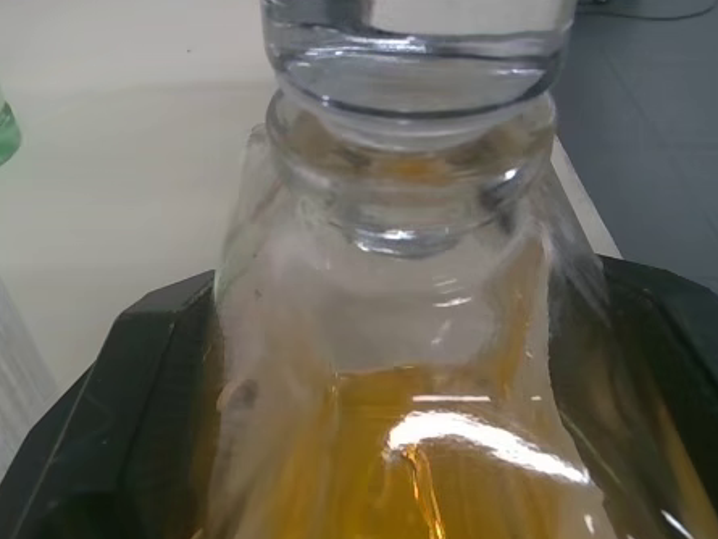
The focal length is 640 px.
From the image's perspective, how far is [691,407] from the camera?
67 millimetres

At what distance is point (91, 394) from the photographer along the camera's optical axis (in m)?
0.065

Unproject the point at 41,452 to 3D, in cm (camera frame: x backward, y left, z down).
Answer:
(-6.2, 3.1, 1.8)

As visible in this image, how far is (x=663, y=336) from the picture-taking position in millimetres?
72

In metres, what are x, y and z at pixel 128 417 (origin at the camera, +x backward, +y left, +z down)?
(-0.062, 0.022, 0.014)

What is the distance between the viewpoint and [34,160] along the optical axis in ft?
1.022

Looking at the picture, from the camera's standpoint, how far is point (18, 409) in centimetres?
11.7

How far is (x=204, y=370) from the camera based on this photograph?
75 millimetres

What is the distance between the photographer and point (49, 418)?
0.064 m

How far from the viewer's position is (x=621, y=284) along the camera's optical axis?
0.263 feet

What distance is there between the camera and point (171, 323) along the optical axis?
0.074 metres

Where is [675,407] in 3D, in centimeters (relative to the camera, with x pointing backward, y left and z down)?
(-7.0, -3.4, 1.5)
